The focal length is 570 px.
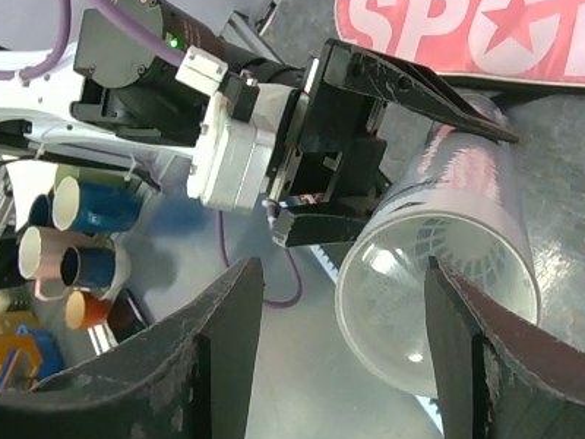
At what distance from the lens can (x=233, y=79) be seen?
25.4cm

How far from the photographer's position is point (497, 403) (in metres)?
0.078

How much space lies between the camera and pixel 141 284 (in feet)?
3.095

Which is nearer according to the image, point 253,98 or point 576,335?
point 253,98

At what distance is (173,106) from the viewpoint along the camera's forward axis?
33.4 cm

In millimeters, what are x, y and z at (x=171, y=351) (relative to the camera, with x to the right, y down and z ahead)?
(-18, 20, 89)

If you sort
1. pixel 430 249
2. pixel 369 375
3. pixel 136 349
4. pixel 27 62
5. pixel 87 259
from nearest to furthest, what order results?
pixel 136 349 → pixel 430 249 → pixel 27 62 → pixel 369 375 → pixel 87 259

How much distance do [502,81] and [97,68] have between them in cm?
37.1

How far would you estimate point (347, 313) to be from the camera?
7.94 inches

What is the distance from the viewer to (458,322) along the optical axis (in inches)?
3.99

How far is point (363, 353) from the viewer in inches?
7.98

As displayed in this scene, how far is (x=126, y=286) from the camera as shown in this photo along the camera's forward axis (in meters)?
0.971

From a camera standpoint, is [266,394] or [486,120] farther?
[266,394]

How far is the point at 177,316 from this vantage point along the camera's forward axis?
10.7 cm

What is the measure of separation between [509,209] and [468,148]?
0.084 metres

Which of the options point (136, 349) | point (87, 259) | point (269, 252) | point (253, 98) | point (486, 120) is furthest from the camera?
point (87, 259)

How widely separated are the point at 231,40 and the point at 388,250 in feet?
2.411

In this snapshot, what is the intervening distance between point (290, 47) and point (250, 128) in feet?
1.808

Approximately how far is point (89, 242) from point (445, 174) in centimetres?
84.8

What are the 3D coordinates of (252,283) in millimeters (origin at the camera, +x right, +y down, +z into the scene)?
(-9, 14, 133)

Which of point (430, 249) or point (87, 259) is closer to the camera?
point (430, 249)

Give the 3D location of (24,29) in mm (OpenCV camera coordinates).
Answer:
(-337, -239, 742)
